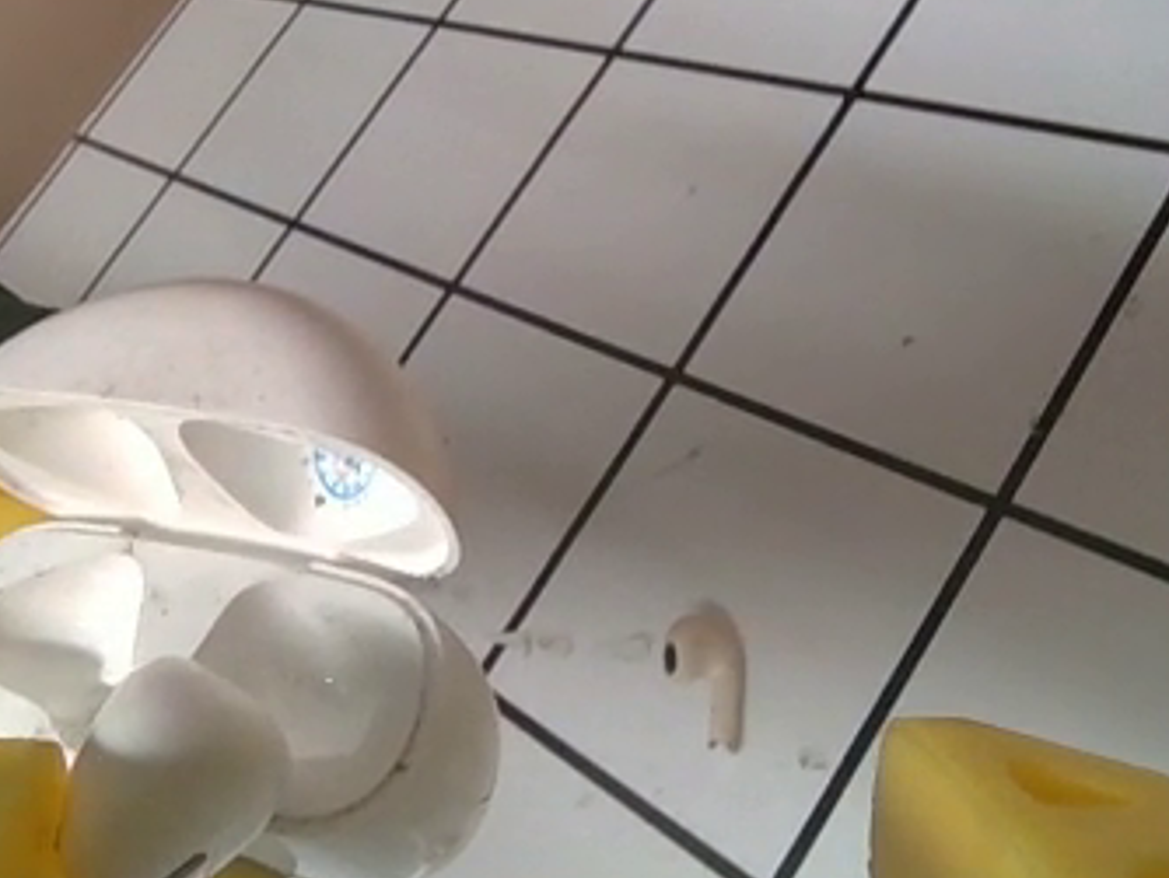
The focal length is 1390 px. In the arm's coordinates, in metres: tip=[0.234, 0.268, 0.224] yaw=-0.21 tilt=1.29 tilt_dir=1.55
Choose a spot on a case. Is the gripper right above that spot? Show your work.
Case: at (411, 743)
Going straight down, the gripper lands: below the image
Offset right in the image ~ -0.006 m
Offset up in the image ~ 0.007 m
Image right, in the arm's axes = (cos(yaw), sin(yaw)) = (cos(-0.21), sin(-0.21)) = (0.978, -0.208)
Image up, in the arm's axes = (-sin(yaw), cos(yaw)) = (0.208, 0.978)
Move = offset right * image right + offset up * image up = -0.006 * (0.978, -0.208) + 0.007 * (0.208, 0.978) = (-0.004, 0.008) m
Goal = tip + move = (0.234, 0.268) + (-0.004, 0.008) = (0.230, 0.276) m
Length of the move = sqrt((-0.004)**2 + 0.008**2) = 0.009 m
Lined up (within 0.02 m)? 0.009 < 0.02, so yes
